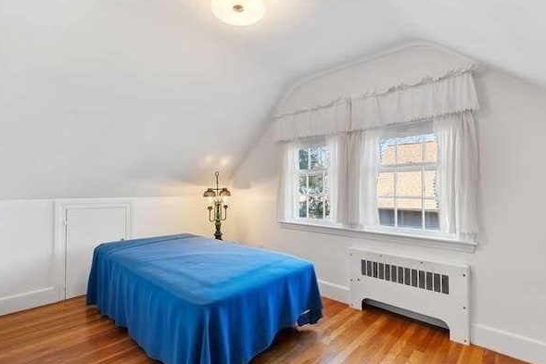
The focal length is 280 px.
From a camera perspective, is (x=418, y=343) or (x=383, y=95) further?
(x=383, y=95)

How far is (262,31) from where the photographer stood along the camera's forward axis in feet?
7.63

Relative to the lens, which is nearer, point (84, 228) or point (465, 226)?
point (465, 226)

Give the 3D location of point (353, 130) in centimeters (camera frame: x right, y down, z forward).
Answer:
(81, -52, 285)

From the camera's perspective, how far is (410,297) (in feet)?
8.02

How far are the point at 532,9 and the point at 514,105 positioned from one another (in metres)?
1.22

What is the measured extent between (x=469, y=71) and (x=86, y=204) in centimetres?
387

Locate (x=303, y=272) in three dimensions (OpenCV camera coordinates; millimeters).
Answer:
(245, 728, 2246)

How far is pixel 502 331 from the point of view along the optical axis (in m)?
2.07

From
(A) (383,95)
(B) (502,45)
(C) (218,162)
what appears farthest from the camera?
(C) (218,162)

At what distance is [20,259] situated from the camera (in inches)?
107

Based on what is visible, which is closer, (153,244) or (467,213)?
(467,213)

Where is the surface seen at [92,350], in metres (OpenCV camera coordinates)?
(-1.33, 1.24, 2.04)

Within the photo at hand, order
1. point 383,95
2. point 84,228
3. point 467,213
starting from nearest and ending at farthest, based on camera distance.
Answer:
point 467,213 → point 383,95 → point 84,228

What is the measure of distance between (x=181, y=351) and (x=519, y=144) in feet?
8.64

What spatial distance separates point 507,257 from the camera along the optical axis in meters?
2.07

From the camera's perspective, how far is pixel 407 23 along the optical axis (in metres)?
2.19

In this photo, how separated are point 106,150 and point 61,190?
0.66m

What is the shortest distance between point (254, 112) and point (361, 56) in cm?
139

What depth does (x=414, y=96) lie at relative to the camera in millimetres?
2442

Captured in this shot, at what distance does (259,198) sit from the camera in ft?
12.9

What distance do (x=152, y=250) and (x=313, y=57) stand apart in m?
2.41

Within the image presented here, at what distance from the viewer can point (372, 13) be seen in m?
2.10
